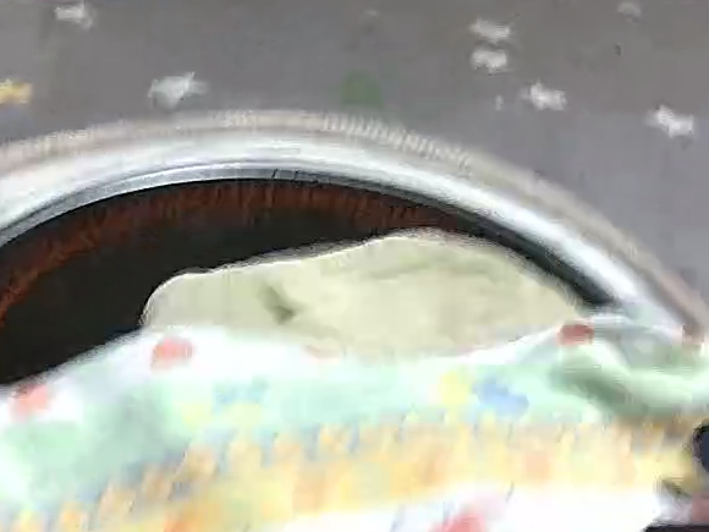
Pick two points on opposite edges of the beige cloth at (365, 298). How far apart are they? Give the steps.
Actual size ≈ 12.9 cm
Endpoints: (143, 319), (556, 281)
Apparent size = √((556 - 143)² + (319 - 281)²) = 415 px
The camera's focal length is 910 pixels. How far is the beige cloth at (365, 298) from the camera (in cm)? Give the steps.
Distance = focal length × actual size / apparent size = 910 × 12.9 / 415 = 28.3 cm
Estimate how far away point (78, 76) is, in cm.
39.9
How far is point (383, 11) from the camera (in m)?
0.501
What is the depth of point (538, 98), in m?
0.424
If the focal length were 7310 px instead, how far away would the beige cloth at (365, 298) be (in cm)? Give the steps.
Distance = focal length × actual size / apparent size = 7310 × 12.9 / 415 = 227.2 cm
